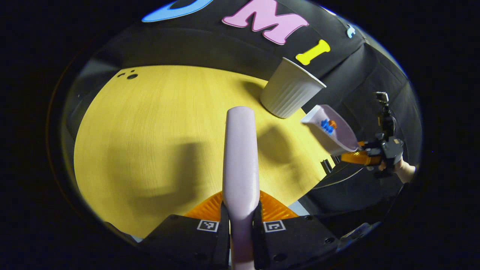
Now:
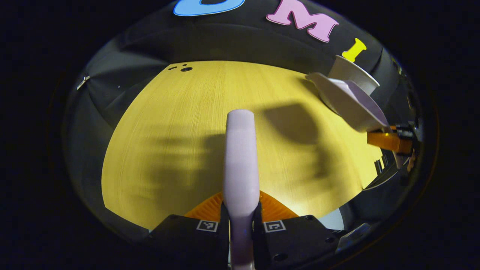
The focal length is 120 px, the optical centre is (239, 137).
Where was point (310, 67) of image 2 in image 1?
[256, 70]
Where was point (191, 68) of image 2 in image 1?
[137, 75]
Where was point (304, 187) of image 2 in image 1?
hidden
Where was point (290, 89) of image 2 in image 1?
[225, 93]
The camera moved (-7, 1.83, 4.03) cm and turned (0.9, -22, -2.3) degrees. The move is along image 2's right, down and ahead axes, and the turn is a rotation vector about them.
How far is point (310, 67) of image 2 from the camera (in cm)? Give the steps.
Match in image 1: (256, 70)
Lens distortion: too large to triangulate
Depth by eye ≈ 48.8 cm
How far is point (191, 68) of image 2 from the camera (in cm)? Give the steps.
Match in image 1: (137, 75)
Lens distortion: too large to triangulate
Depth by eye ≈ 42.1 cm
